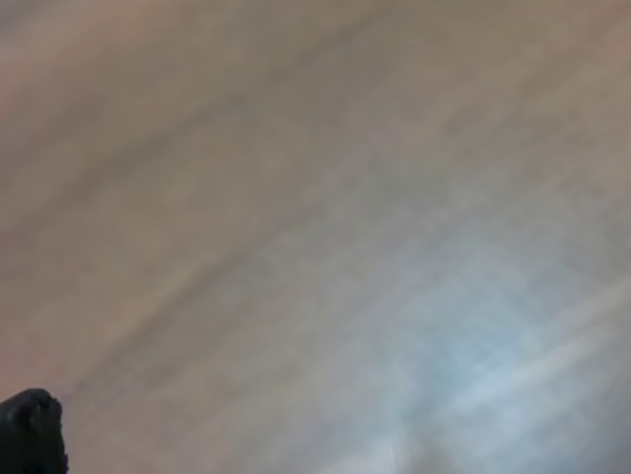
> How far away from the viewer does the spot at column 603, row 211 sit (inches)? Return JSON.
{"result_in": 10.6}
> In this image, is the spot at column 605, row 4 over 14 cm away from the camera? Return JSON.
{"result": true}
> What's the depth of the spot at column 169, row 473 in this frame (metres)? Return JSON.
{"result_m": 0.301}
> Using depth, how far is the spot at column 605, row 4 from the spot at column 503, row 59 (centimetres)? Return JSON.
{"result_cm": 6.1}
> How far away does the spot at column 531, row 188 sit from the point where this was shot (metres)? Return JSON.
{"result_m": 0.283}
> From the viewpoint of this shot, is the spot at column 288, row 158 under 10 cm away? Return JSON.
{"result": false}
